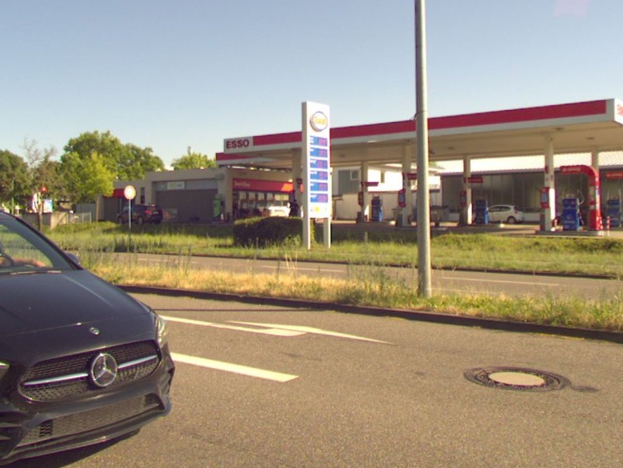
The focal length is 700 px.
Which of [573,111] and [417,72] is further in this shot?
[573,111]

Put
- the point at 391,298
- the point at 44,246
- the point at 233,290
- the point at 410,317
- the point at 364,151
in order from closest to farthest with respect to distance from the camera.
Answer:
the point at 44,246 → the point at 410,317 → the point at 391,298 → the point at 233,290 → the point at 364,151

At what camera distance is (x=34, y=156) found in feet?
146

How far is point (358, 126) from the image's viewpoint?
39.5 meters

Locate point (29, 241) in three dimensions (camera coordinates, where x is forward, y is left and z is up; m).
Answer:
(5.46, 2.27, -0.06)

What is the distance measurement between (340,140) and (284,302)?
99.7 feet

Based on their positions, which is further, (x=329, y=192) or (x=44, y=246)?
(x=329, y=192)

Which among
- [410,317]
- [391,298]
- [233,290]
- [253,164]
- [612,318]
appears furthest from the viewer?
[253,164]

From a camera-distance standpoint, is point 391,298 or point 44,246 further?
point 391,298

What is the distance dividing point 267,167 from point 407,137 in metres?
20.9

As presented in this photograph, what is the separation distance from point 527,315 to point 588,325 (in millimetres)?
715

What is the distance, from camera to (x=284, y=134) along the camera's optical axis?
42524 mm

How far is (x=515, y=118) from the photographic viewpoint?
34626 millimetres

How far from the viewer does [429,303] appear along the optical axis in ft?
31.9

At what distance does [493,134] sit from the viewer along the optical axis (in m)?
37.4

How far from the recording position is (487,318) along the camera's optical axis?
29.1 feet

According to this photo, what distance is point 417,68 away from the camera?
9930 mm

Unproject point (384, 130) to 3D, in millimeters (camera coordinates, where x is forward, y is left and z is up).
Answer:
(38648, -3881, 5470)

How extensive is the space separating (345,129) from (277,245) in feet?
35.3

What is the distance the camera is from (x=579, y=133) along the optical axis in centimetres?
3651

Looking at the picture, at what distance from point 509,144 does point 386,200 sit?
23.5m

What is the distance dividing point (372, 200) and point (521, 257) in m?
39.1

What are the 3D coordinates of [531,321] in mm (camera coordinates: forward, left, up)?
(8664, -2548, -991)
